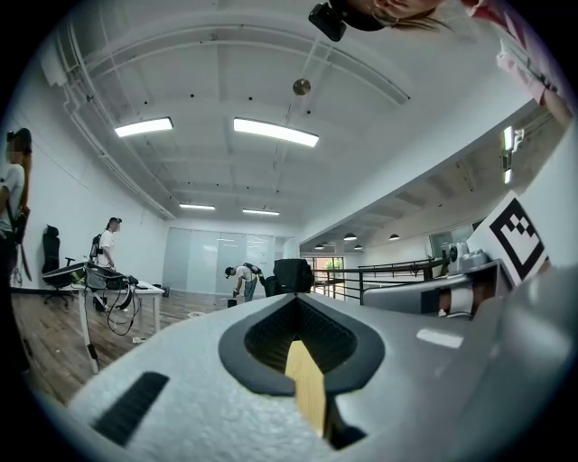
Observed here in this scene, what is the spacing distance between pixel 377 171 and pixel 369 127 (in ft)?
3.399

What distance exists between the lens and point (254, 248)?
495.0 cm

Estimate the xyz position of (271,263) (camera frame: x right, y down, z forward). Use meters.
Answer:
(-0.743, 1.299, 4.965)

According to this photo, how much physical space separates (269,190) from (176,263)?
4.199m

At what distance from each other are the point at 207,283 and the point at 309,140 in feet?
16.345

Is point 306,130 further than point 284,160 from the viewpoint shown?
No

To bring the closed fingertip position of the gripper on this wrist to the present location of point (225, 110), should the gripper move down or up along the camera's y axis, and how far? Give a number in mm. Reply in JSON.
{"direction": "up", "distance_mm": 2155}

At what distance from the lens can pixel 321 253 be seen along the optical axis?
20.822 ft

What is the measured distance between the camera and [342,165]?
3073 mm

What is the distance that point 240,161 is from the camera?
310.2 centimetres

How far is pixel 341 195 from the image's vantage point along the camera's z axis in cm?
313.4

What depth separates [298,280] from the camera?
3.632 feet

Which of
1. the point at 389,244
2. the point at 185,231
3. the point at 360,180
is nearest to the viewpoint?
the point at 360,180

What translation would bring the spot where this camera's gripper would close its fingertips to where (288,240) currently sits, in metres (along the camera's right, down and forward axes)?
(-0.119, 0.405, 5.429)

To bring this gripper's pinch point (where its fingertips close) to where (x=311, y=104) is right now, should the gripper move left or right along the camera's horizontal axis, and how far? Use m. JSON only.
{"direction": "right", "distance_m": 0.328}

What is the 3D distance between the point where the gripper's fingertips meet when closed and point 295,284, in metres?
1.052

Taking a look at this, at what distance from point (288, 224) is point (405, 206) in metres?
5.564

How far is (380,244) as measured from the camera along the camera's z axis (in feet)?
22.216

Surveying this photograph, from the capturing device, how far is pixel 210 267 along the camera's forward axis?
4246 millimetres

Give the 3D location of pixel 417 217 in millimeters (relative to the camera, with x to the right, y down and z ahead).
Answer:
(6042, -590, 5115)

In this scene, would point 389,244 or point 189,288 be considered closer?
point 189,288

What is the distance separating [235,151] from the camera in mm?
2770

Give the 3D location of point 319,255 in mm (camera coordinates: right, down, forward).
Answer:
(1318, 1253, 6265)

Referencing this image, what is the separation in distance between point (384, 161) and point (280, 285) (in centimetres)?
252.3

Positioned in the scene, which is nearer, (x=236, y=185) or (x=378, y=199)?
(x=378, y=199)

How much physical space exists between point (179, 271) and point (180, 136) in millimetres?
4154

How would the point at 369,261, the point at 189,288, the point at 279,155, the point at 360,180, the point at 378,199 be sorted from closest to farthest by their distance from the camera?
the point at 378,199
the point at 360,180
the point at 279,155
the point at 189,288
the point at 369,261
